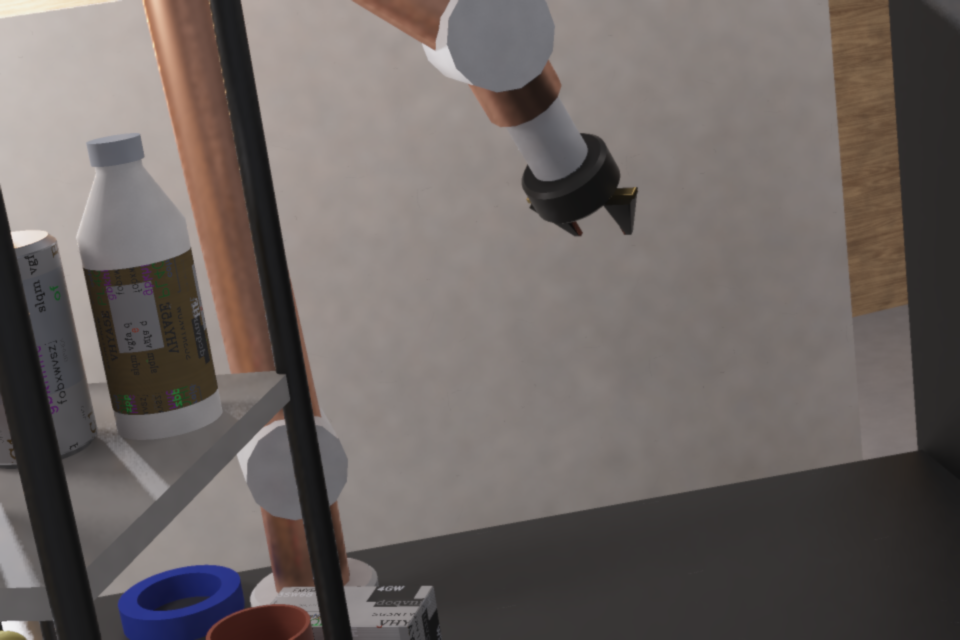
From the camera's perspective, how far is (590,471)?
173.1cm

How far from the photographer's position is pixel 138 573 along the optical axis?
1.69m

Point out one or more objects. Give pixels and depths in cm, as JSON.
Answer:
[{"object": "bottle", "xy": [145, 298], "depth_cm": 84.8}]

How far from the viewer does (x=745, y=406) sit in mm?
1735

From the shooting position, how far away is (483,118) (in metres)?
1.62

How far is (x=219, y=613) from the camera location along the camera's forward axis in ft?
4.41

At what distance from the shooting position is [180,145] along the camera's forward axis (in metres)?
1.21

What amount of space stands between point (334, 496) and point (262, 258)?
37.7cm

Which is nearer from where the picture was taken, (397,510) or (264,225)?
(264,225)

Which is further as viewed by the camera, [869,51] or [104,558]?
[869,51]

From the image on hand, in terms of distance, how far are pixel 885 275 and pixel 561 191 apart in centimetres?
313.1

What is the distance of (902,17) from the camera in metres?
1.39

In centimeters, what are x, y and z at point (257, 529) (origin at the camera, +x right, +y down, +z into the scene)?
(-24.6, 23.2, 169.7)

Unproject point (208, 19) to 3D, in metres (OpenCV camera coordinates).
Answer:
(-0.207, -0.229, 1.172)

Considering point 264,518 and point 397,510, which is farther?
point 397,510

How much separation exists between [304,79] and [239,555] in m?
0.53

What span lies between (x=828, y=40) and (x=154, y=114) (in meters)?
0.72

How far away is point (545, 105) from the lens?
1.20 metres
